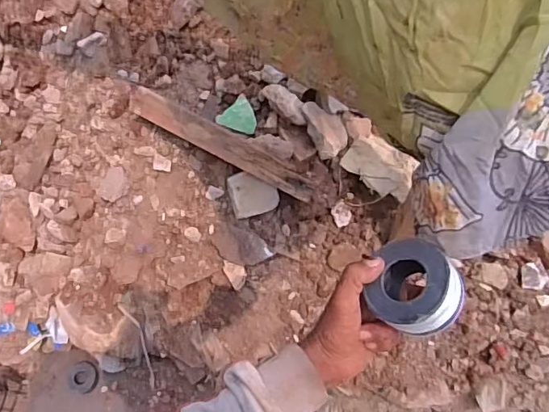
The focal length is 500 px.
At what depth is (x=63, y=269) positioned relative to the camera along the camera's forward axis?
1.374 metres

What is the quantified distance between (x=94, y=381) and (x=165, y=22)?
1.065 metres

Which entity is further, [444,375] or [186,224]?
[444,375]

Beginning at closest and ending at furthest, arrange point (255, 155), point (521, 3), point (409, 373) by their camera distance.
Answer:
point (521, 3) → point (255, 155) → point (409, 373)

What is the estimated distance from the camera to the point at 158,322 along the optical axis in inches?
55.24

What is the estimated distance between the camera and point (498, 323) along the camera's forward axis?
1.415m

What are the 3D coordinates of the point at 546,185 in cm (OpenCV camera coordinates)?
(22.2, -1.7, 42.7)

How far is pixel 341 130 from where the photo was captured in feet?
4.155

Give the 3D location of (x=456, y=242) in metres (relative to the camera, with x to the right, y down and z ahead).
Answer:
(0.165, 0.034, 0.469)

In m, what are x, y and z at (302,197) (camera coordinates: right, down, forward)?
(0.065, -0.021, 1.230)

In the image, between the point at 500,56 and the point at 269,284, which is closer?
the point at 500,56

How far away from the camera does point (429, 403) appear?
1.396 meters

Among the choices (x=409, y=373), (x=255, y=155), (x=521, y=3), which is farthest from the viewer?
(x=409, y=373)

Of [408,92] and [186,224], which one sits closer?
[408,92]

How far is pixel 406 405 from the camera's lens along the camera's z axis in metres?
1.380

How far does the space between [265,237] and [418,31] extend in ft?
3.139

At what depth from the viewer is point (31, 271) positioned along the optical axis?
1403 millimetres

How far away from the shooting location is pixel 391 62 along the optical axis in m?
0.438

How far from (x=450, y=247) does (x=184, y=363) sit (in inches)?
42.45

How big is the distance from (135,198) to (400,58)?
3.269ft

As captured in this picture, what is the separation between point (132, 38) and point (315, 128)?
1.773ft

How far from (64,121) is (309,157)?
2.266ft

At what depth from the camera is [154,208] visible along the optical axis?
50.83 inches
